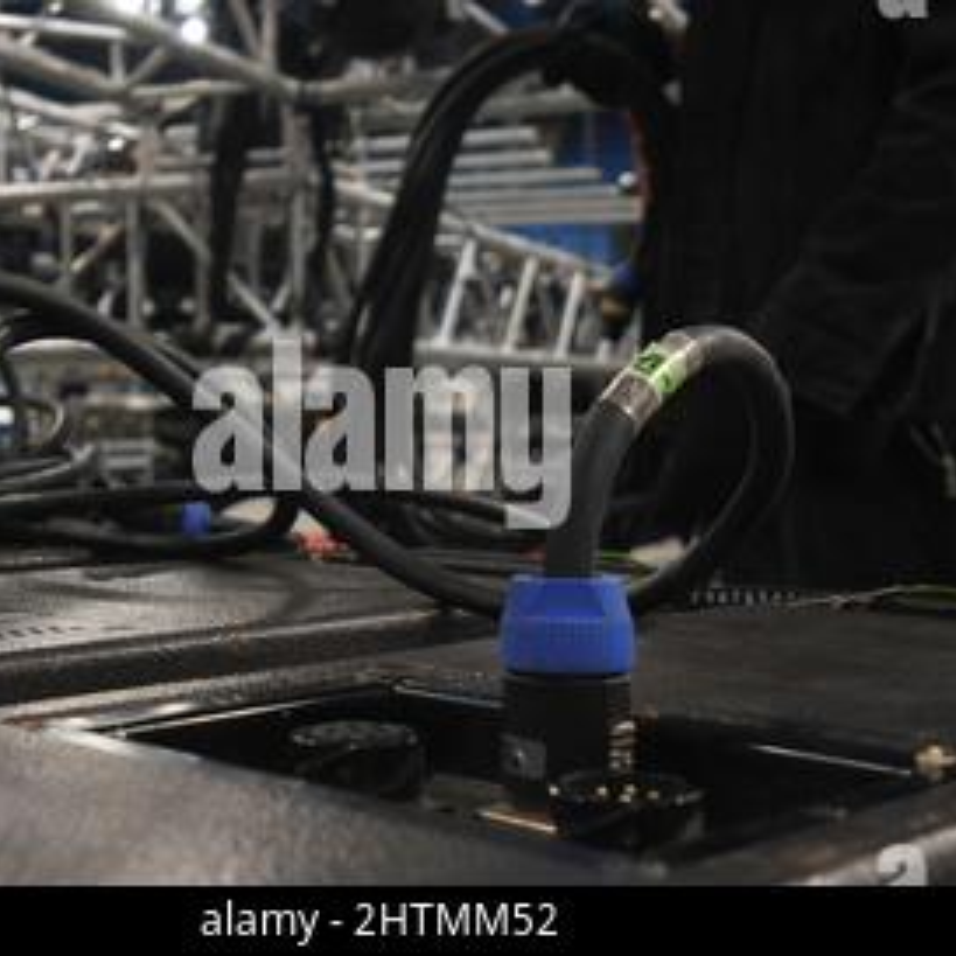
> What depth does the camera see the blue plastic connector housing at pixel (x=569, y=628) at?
Somewhere near 58 cm.
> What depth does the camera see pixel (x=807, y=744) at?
Somewhere near 62 cm.
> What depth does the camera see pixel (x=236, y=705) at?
Somewhere near 66 cm.
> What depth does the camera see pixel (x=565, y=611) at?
Somewhere near 58 cm.
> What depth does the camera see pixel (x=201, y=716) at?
Somewhere near 65 cm.
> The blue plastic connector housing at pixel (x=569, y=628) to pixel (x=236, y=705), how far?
Around 12 cm.
